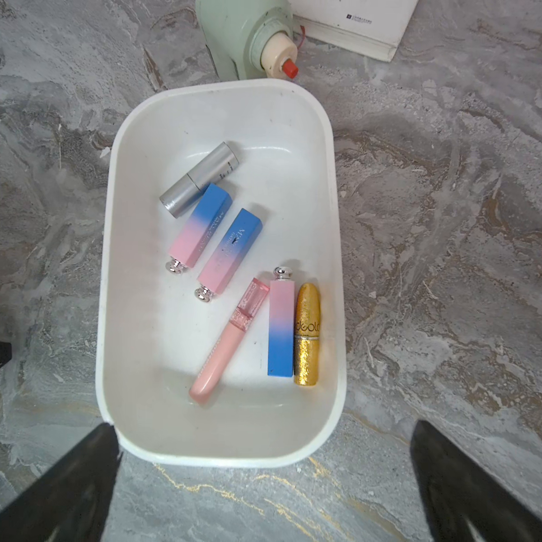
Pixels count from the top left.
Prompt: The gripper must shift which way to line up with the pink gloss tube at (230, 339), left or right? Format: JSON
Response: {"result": "left"}

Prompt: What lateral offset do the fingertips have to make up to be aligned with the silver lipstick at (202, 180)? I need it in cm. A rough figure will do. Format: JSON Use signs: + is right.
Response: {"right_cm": -6}

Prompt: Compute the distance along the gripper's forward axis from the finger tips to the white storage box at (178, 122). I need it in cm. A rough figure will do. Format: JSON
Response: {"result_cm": 22}

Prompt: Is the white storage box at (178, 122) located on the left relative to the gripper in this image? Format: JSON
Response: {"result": true}

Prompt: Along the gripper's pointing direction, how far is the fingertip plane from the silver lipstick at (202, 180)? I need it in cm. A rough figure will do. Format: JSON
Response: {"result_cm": 21}

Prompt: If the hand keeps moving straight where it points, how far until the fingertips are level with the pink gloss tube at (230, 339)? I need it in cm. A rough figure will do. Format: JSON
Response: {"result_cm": 14}

